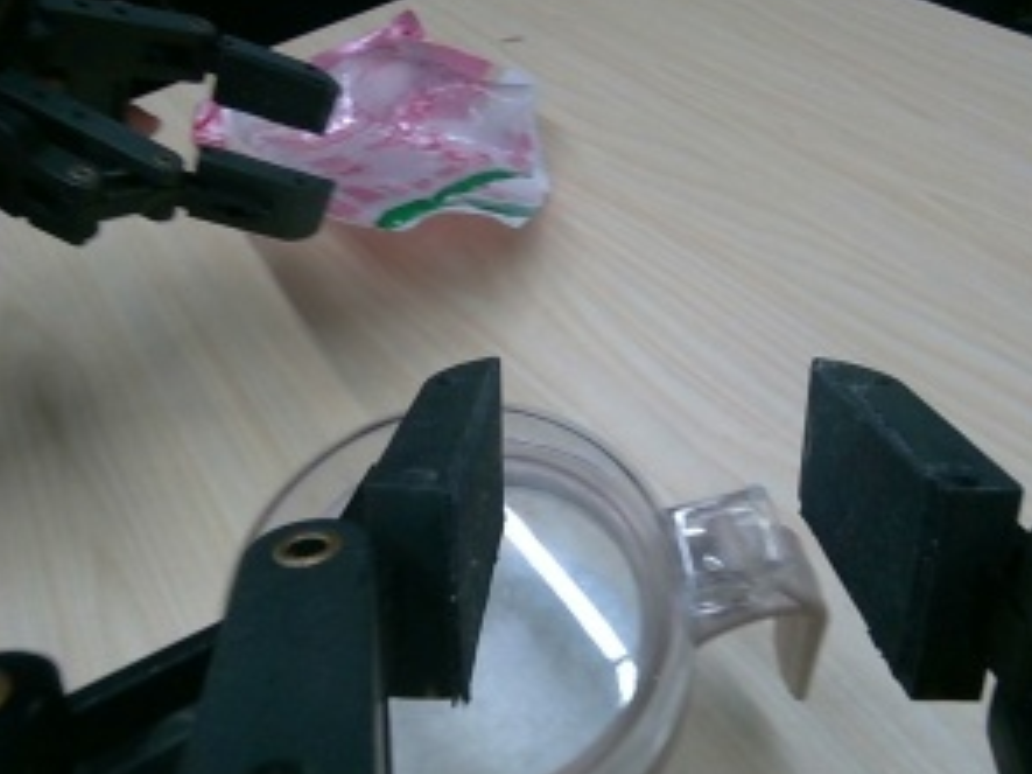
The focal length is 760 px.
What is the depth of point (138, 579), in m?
0.244
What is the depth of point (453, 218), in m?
0.358
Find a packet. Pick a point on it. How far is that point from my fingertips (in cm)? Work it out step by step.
Where the fingertips would meet: at (650, 415), depth: about 11.2 cm
Packet: at (407, 124), depth: about 33.9 cm
Forward = object depth - fingertip depth = 33.9 - 11.2 = 22.7 cm
Right of the fingertips: about -9.0 cm
Down from the fingertips: about -11.6 cm
Total distance = sqrt(forward^2 + right^2 + down^2) = sqrt(22.7^2 + (-9.0)^2 + (-11.6)^2) = 27.0 cm
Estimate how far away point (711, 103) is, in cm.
41.2
